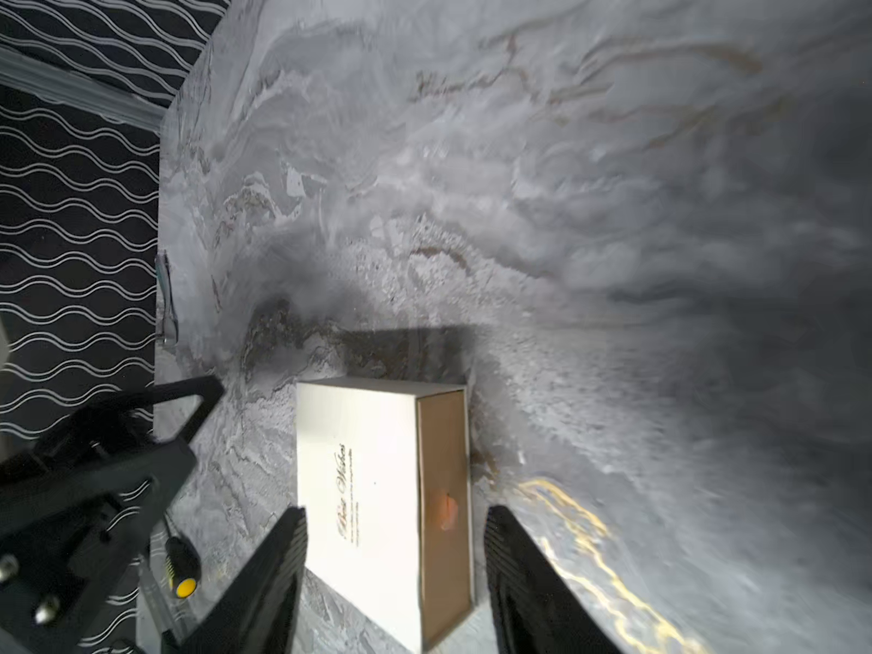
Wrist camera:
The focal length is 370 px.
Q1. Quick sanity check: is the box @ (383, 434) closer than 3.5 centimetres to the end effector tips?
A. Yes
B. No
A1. B. No

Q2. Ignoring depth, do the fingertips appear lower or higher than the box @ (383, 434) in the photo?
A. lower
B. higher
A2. A. lower

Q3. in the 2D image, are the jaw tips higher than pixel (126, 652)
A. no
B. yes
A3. B. yes

